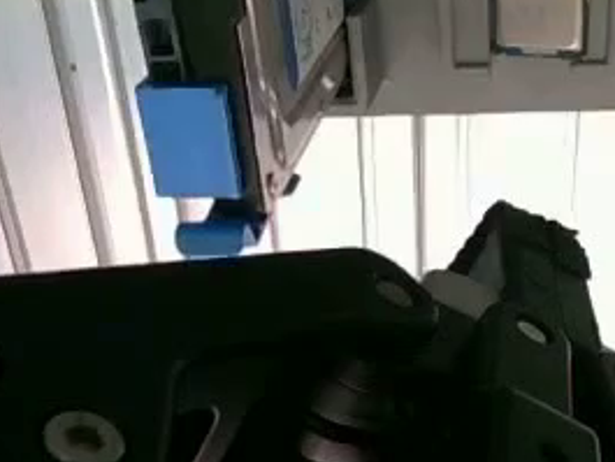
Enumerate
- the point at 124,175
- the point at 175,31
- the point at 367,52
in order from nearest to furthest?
the point at 175,31 → the point at 367,52 → the point at 124,175

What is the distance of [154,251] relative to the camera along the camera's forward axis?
1.392ft

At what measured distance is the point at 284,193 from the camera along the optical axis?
24.4cm

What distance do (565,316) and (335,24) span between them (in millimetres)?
191

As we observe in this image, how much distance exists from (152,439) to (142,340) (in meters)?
0.013

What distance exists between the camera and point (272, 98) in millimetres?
229

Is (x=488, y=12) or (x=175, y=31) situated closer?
(x=175, y=31)

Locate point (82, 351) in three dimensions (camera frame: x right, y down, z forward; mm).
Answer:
(-19, 11, 84)

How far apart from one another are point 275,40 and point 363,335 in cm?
14.0

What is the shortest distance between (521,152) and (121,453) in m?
0.314

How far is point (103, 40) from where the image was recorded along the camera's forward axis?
385 mm

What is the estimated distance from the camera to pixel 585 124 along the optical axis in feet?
1.170

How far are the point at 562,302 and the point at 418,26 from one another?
22.5cm

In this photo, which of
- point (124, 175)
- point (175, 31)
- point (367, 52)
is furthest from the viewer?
point (124, 175)

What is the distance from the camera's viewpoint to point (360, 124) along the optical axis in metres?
0.377

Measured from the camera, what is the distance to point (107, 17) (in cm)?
38.0

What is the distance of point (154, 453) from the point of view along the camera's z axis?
76 mm

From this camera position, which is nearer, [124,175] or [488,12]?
[488,12]

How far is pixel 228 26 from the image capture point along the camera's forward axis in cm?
20.7

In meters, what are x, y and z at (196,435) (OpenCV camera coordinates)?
(-0.011, 0.021, 0.097)

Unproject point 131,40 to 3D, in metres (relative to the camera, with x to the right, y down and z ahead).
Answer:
(-0.067, -0.073, 0.383)

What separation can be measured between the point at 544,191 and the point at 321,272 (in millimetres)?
282
